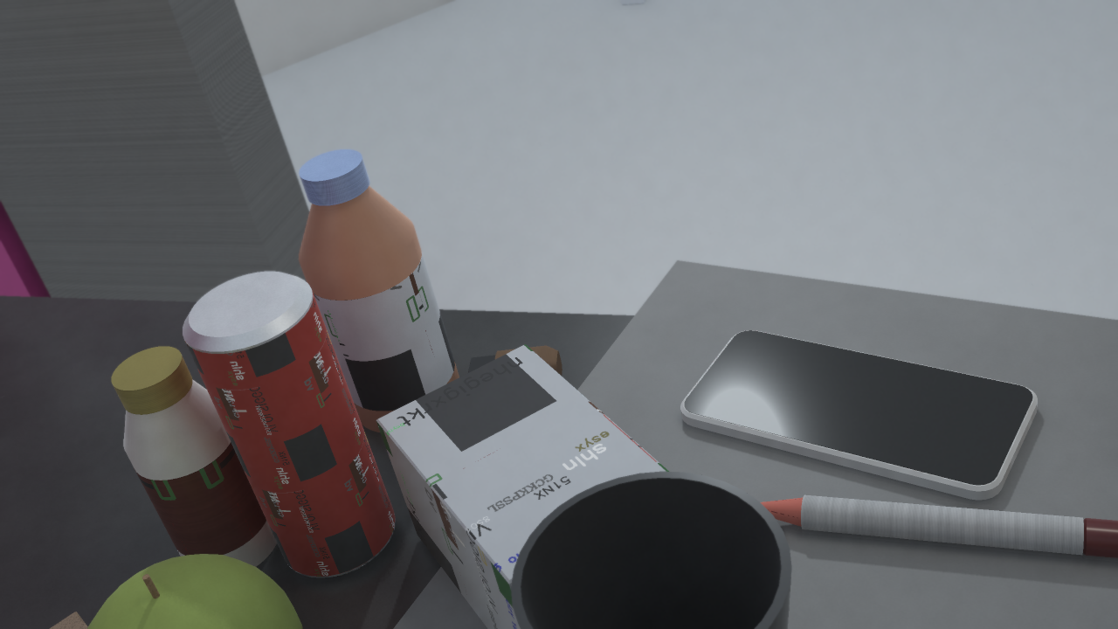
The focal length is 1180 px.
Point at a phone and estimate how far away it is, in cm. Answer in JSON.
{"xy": [865, 412], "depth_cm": 53.2}
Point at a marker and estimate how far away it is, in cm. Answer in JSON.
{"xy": [951, 524], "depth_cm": 46.4}
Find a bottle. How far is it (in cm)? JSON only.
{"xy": [188, 459], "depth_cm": 49.8}
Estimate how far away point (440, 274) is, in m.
2.401
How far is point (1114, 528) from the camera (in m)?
0.445
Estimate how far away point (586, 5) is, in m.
3.505
